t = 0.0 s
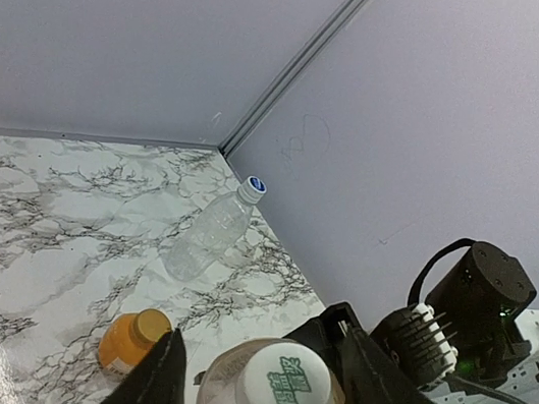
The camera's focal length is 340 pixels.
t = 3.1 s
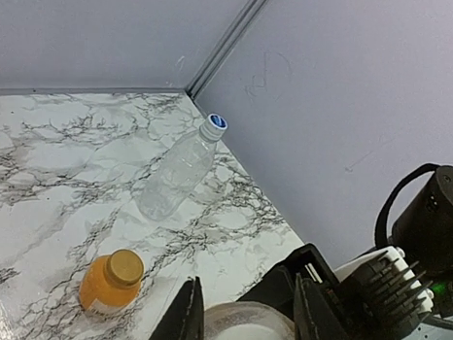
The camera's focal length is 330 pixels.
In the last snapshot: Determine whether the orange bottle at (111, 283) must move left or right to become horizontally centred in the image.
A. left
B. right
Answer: B.
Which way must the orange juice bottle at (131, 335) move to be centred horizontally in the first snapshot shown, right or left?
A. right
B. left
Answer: A.
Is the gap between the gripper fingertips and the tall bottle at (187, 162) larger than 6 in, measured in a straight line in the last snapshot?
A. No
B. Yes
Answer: B.
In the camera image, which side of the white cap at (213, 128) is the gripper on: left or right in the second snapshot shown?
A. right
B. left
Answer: A.
